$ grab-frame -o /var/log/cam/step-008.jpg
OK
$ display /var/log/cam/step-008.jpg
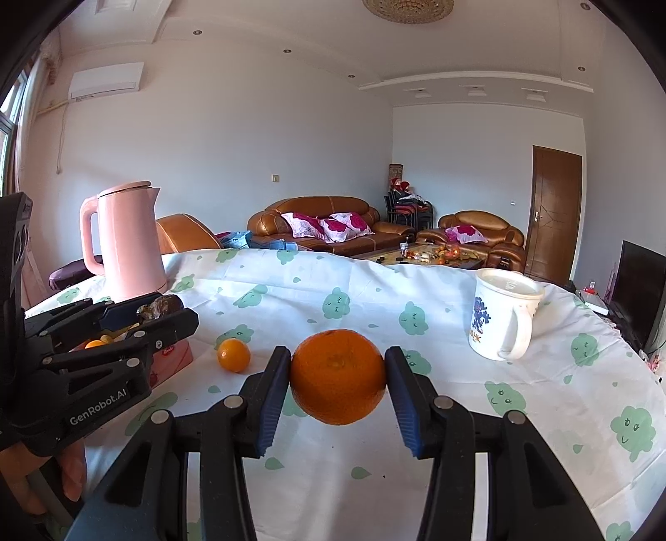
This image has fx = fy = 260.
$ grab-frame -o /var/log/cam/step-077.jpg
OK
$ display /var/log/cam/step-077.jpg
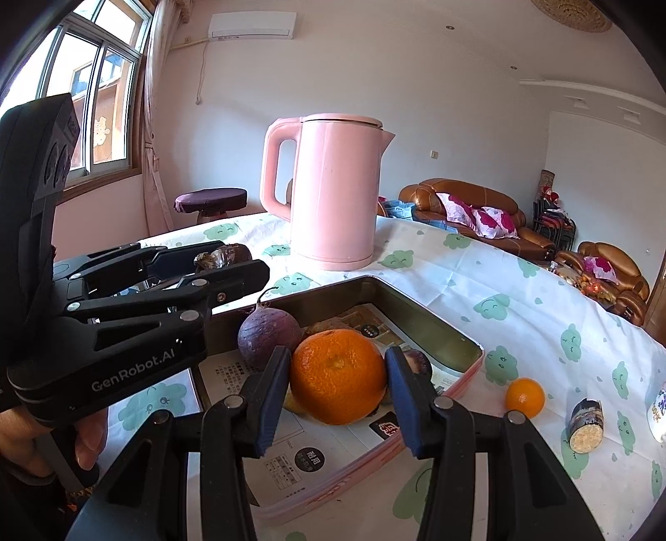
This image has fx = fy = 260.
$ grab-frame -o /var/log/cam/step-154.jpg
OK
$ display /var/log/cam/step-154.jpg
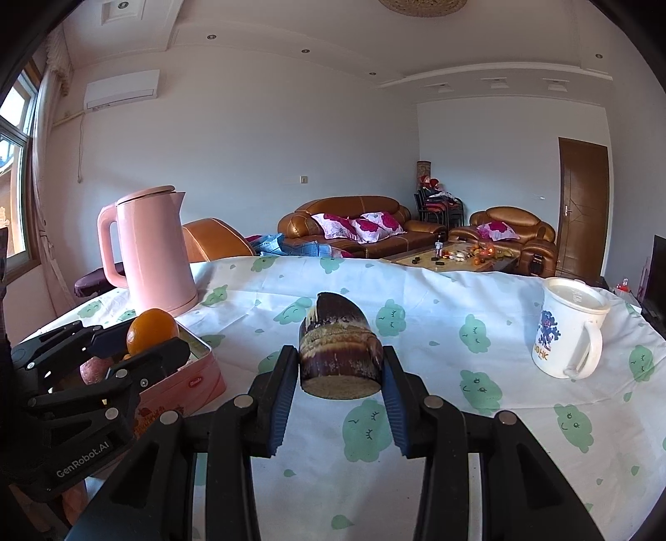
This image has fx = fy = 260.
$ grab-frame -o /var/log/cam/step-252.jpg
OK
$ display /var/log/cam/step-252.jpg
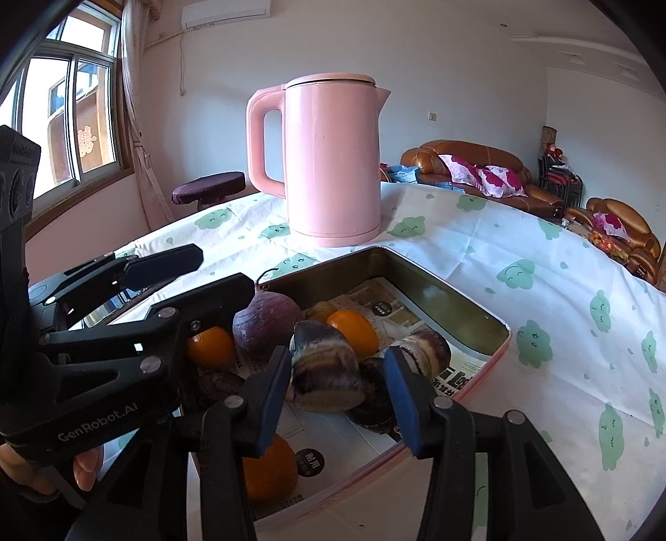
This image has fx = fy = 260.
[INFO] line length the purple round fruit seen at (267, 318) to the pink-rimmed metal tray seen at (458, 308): 6 inches.
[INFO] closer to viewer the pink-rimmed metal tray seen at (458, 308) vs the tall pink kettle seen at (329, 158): The pink-rimmed metal tray.
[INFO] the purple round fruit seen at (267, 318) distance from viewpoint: 6 inches.
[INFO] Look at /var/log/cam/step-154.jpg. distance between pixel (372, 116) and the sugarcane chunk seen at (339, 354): 161 inches.
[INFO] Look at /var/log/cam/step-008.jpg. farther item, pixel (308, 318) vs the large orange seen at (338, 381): Pixel (308, 318).
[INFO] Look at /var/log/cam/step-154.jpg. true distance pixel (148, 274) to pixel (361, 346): 16 inches.
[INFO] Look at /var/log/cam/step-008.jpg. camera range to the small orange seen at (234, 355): 9 inches.
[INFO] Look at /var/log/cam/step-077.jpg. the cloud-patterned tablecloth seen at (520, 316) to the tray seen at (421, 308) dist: 8 inches.
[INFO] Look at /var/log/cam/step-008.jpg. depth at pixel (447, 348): 12 inches.
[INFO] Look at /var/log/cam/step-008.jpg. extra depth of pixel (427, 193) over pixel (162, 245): 109 inches.
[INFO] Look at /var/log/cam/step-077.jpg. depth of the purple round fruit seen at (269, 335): 7 inches.
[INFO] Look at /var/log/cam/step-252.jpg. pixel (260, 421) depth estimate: 3 inches.
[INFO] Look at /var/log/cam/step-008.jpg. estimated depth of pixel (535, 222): 115 inches.
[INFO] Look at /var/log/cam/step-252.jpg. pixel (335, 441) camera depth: 5 inches.
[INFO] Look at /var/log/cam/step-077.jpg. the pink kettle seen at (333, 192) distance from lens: 13 inches.
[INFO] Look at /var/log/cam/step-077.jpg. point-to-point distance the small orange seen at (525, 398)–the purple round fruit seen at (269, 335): 8 inches.
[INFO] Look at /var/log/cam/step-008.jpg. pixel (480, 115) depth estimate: 117 inches.
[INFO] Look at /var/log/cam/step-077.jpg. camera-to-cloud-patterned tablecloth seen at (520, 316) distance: 12 inches.
